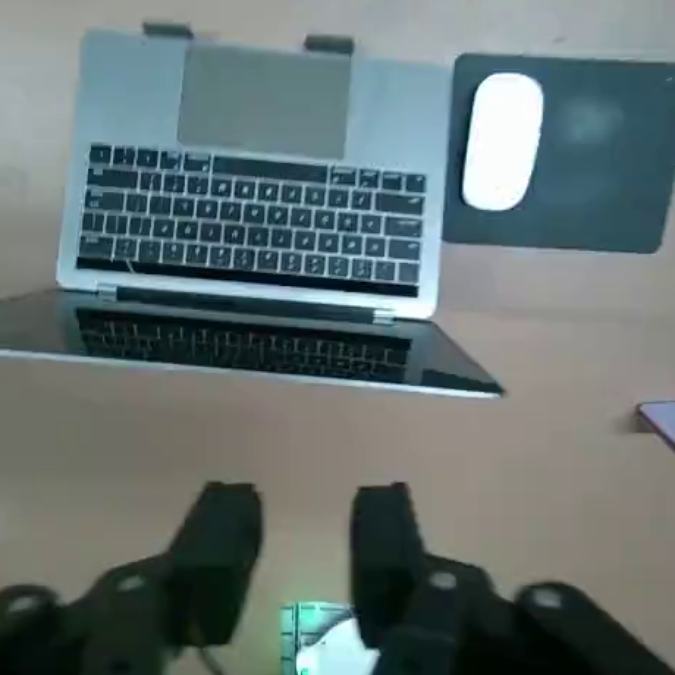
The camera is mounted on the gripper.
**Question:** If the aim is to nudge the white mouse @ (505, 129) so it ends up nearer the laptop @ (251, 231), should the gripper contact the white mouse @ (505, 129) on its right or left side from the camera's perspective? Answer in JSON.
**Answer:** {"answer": "right"}

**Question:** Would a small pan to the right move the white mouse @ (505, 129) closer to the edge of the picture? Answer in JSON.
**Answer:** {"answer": "no"}

